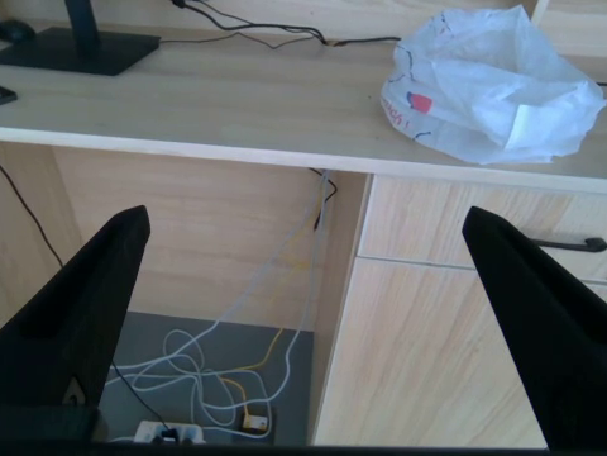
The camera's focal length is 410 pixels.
> Estimate the distance between the camera and the spot at pixel (195, 416). Answer in meters. A rough figure will do.
Around 1.13 meters.
> At what distance from the camera does the spot at pixel (208, 67) appear, in meters? A rough figure will do.
Around 0.67 meters.
> Judge whether the spot at pixel (482, 369) lies more than 0.3 meters away from the camera.
Yes.
> Estimate the camera's range to the spot at pixel (500, 23). Answer in meters. A rough figure will do.
Around 0.62 meters.
> Camera distance of the spot at pixel (452, 152), in meters? A rough figure will do.
Around 0.47 meters.
